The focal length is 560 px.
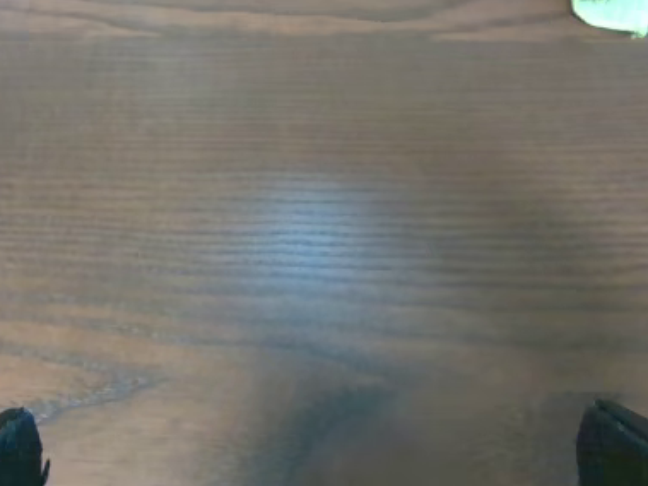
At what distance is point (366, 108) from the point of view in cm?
25.8

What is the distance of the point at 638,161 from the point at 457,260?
9.8cm

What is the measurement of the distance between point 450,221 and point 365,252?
0.126ft

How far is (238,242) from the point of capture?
220mm

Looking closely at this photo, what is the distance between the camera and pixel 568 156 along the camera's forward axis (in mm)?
247

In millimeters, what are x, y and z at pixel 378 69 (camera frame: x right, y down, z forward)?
(26, -84, 272)

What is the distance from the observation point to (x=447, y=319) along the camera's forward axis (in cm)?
20.6

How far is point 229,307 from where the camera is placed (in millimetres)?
206

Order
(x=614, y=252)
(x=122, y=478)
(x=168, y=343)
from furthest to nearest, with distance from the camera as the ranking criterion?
1. (x=614, y=252)
2. (x=168, y=343)
3. (x=122, y=478)

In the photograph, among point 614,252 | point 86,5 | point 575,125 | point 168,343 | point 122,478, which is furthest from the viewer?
point 86,5

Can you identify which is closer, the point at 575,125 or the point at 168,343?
the point at 168,343

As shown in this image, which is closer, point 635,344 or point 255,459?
point 255,459

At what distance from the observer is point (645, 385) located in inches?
7.68

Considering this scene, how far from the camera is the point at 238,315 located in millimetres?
204

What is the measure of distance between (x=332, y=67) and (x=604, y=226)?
0.141m

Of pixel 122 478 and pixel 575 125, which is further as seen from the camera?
pixel 575 125

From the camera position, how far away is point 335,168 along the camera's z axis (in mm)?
240

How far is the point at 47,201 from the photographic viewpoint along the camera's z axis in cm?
22.8

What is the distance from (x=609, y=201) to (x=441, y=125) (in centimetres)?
7.7

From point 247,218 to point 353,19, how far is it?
0.133 m

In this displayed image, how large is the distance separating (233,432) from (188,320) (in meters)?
0.044

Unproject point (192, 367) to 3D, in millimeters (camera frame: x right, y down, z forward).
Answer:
(-47, 44, 193)

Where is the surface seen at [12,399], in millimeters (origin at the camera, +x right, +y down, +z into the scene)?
(-108, 54, 185)
